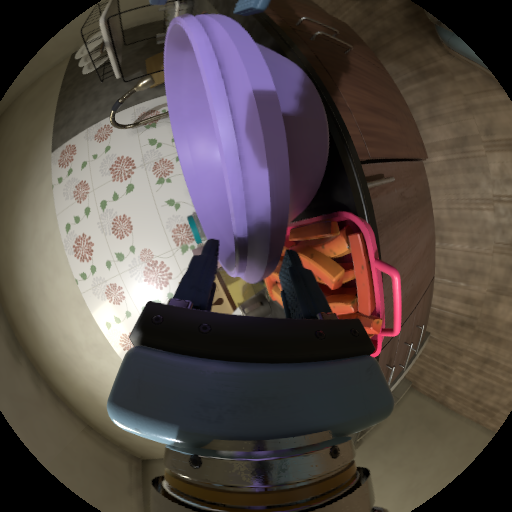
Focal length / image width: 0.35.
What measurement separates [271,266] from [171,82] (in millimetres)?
337

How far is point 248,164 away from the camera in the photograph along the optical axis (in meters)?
0.070

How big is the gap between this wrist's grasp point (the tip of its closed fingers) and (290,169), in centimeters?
7.9

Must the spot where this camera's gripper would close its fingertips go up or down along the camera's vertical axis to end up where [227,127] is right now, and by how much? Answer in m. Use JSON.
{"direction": "up", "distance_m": 0.057}

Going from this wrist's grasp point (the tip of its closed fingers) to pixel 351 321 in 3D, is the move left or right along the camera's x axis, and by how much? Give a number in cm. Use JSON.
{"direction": "right", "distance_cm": 4.8}

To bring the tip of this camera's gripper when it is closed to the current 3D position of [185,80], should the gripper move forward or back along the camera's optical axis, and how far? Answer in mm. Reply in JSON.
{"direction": "forward", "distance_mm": 25}

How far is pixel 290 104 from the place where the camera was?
0.294 feet

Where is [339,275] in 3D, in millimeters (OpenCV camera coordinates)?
(94, 22, 187)

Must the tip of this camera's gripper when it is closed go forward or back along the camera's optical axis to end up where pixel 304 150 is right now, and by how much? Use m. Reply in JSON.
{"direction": "back", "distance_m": 0.037}

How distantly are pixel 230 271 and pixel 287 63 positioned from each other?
0.227m

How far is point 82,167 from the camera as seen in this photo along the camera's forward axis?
480 mm

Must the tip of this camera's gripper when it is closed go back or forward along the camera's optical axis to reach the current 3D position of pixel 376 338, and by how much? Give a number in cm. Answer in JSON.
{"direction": "forward", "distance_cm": 4.0}

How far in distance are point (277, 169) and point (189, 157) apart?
376 millimetres

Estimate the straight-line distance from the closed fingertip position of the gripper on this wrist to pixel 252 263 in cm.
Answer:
2.4

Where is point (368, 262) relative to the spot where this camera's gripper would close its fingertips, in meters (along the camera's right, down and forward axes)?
(0.117, 0.004, 0.003)

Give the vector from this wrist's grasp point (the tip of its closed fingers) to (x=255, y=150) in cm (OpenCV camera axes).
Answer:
(0.4, -4.3, -9.1)

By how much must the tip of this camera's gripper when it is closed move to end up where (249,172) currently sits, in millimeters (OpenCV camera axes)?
(2, -39, -81)

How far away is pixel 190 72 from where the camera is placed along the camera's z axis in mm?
161

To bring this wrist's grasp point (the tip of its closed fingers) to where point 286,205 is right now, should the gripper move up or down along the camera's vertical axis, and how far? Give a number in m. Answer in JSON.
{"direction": "up", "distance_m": 0.025}

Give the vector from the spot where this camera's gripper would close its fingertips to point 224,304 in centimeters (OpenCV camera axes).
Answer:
(-10.5, 16.7, 45.2)
